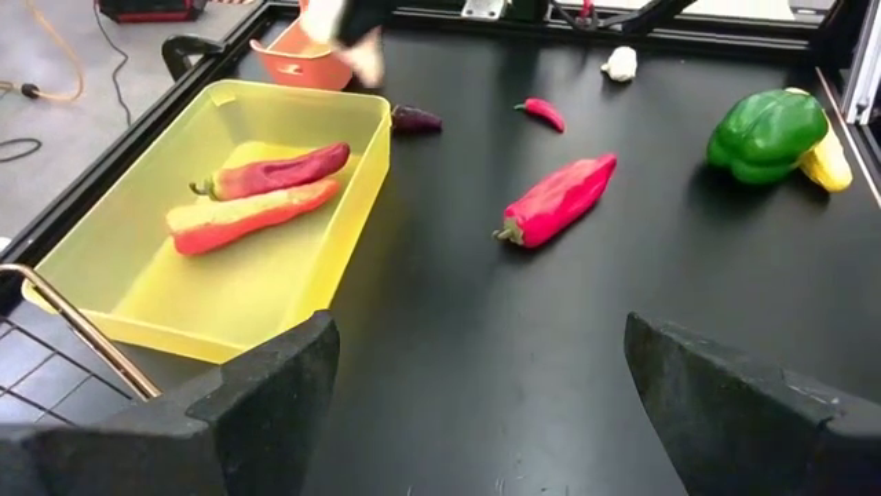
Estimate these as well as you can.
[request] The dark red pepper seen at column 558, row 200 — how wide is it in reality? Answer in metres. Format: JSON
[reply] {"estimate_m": 0.043}
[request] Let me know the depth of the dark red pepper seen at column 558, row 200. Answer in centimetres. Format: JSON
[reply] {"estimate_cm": 37.2}
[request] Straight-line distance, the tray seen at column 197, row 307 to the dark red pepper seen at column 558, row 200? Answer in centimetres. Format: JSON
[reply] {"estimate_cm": 30.4}
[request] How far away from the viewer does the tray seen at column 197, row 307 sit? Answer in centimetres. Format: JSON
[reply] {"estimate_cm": 35.2}
